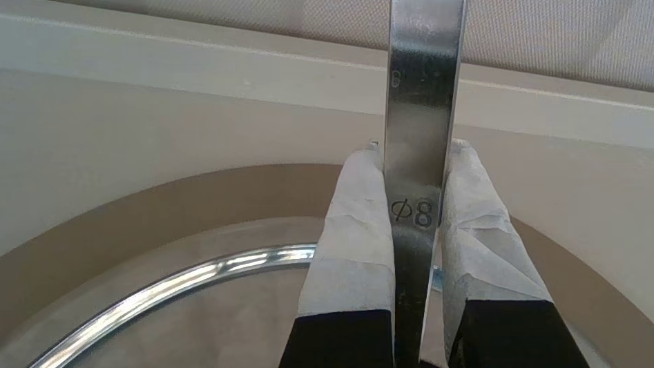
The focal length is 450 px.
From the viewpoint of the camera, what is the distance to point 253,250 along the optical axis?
17.7 cm

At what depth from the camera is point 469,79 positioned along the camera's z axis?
0.232 metres

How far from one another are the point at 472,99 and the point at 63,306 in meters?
0.203

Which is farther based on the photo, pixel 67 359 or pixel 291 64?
pixel 291 64

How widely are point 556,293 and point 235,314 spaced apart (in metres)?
0.132

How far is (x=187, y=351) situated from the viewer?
0.155 meters

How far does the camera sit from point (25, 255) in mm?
166

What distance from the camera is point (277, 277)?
17.4cm

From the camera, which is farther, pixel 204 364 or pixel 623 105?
pixel 623 105

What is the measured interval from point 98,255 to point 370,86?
0.466 feet

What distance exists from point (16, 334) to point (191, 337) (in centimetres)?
5.2

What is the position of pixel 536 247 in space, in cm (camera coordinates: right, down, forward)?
(9.6, 2.9, 19.7)

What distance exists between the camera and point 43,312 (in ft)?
0.507

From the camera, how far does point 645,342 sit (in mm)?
175

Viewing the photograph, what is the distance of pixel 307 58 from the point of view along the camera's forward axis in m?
0.220

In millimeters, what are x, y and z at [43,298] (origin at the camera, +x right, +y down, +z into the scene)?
(-93, 38, 158)

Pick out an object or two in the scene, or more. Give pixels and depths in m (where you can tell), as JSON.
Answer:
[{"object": "hooked ladle handle", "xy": [424, 65]}, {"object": "lid", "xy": [203, 334], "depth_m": 0.159}]
